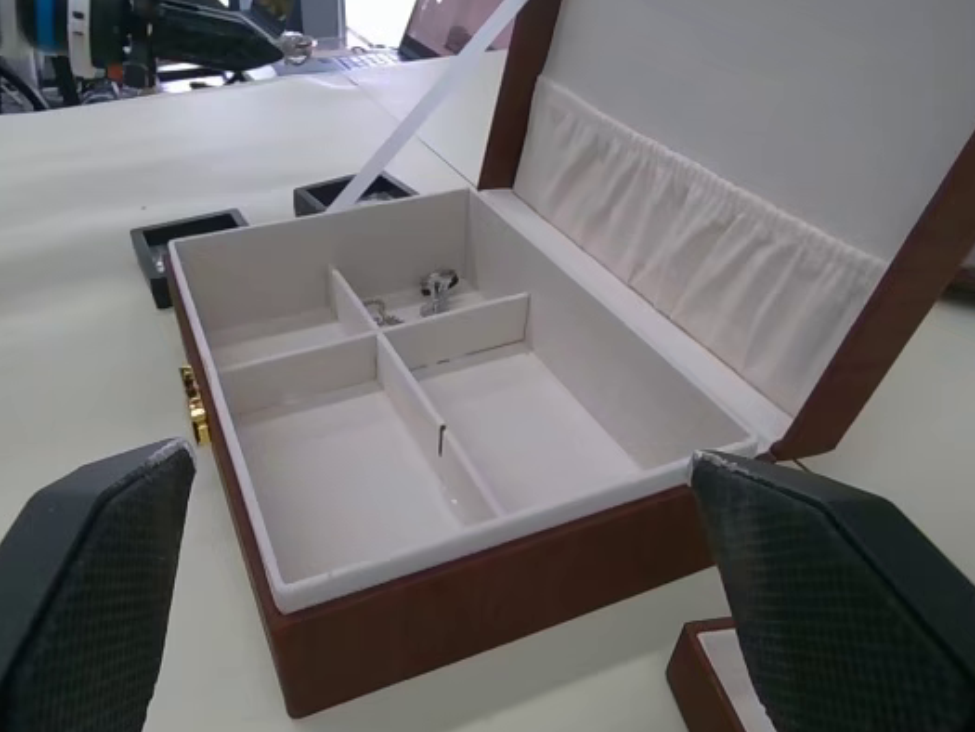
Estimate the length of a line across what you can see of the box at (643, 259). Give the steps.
True span ≈ 24.5 cm
Edges: (242, 544), (920, 64)
Span in pixels = sqrt((920 - 242)^2 + (544 - 64)^2) = 831 px
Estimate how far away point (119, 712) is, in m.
0.074
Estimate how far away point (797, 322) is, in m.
0.243
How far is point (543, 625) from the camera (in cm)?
24.7
